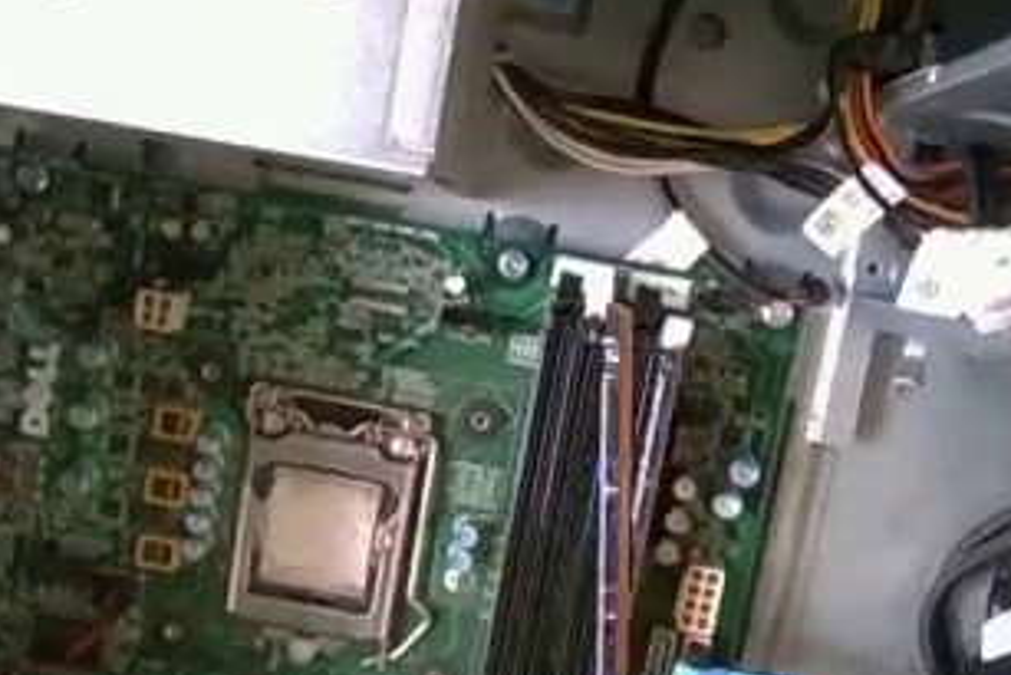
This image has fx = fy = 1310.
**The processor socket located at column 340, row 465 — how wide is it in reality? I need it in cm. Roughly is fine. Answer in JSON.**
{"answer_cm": 5}

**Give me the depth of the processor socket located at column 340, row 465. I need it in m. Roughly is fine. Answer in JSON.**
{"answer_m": 0.36}

